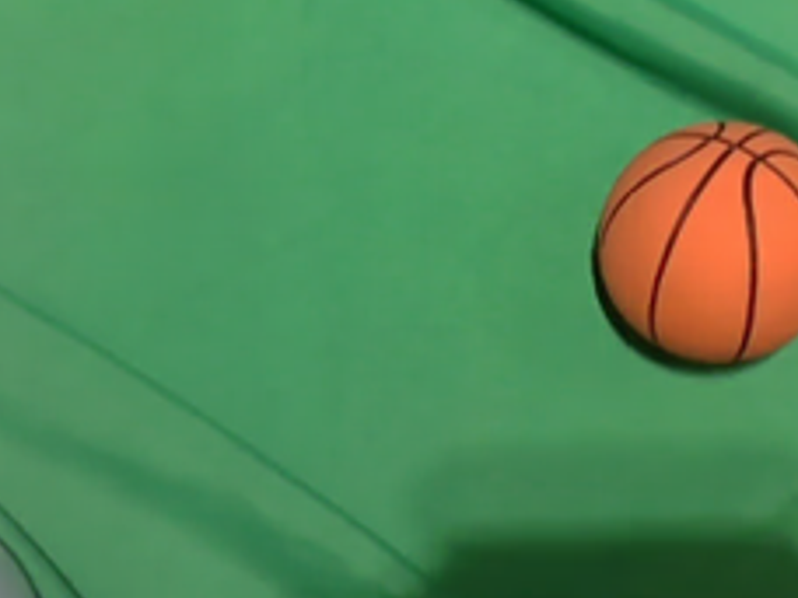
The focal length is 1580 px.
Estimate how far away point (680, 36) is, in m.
0.421
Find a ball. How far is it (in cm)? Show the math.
Position in the image: (722, 246)
Edge pixels: (721, 124), (721, 361)
Size in the image = 361 - 124 = 237 px
Actual size ≈ 5.7 cm
Distance from the camera = focal length * actual size / size in the image = 1580 * 5.7 / 237 = 38.0 cm
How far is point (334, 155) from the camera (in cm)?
42.4
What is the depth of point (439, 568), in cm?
42.4
